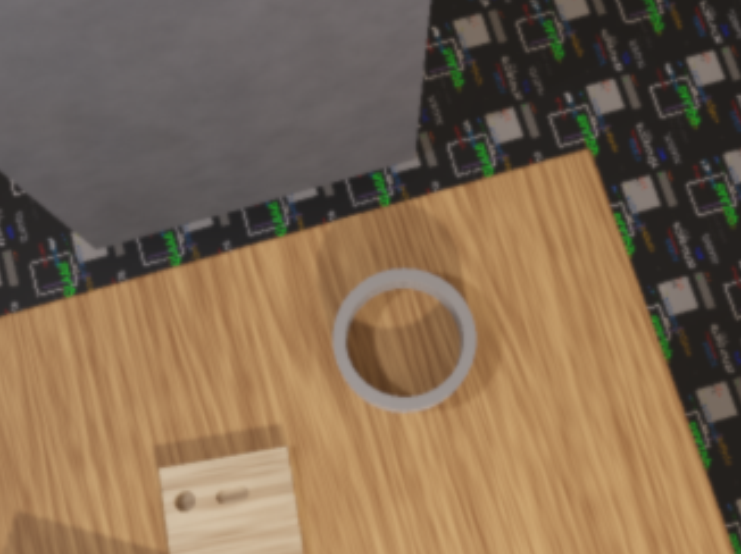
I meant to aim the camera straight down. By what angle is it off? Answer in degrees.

13

